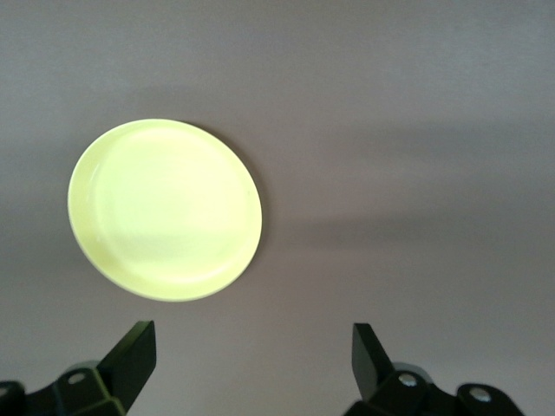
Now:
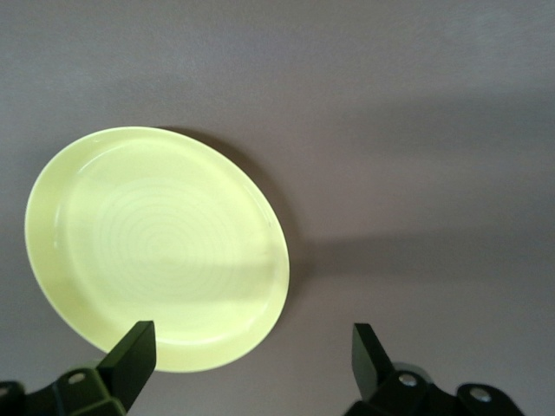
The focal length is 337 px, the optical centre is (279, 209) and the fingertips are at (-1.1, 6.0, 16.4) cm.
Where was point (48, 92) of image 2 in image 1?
[94, 91]
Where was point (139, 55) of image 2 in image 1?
[165, 69]
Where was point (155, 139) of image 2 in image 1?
[174, 129]
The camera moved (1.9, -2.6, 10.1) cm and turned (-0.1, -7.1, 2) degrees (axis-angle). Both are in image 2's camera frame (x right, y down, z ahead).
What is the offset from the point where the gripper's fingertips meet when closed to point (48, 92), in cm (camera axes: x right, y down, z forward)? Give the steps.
Same point in image 1: (94, 91)
Lens distortion: small
With the camera's turn undone = (94, 91) rotated by (0.1, 7.1, -2) degrees = (141, 103)
Parallax in x = 141 - 48 = 93 px
Pixels from centre = 141 - 279 = -138 px
Depth = (focal length * move right - pixels from centre * move ahead) / parallax = (337 * 1.9 - (-138) * 10.1) / 93 = (640.3 - (-1393.8)) / 93 = 2034.1 / 93 = 21.9 cm
Right of the camera ≈ -15.2 cm
Down from the camera ≈ -7.7 cm
From the fingertips = (right, down, depth) - fingertips = (-15.2, -7.7, 21.9) - (-1.1, 6.0, 16.4) = (-14.1, -13.7, 5.5) cm
Between the fingers? no
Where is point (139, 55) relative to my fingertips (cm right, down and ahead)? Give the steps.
Same point in image 1: (165, 69)
Lens distortion: small
With the camera's turn undone = (165, 69) rotated by (0.1, 7.1, -2) degrees = (205, 76)
Parallax in x = 205 - 139 = 66 px
Pixels from centre = 205 - 279 = -74 px
Depth = (focal length * move right - pixels from centre * move ahead) / parallax = (337 * 1.9 - (-74) * 10.1) / 66 = (640.3 - (-747.4)) / 66 = 1387.7 / 66 = 21.0 cm
Right of the camera ≈ -8.9 cm
Down from the camera ≈ -9.8 cm
From the fingertips = (right, down, depth) - fingertips = (-8.9, -9.8, 21.0) - (-1.1, 6.0, 16.4) = (-7.8, -15.8, 4.6) cm
Between the fingers? no
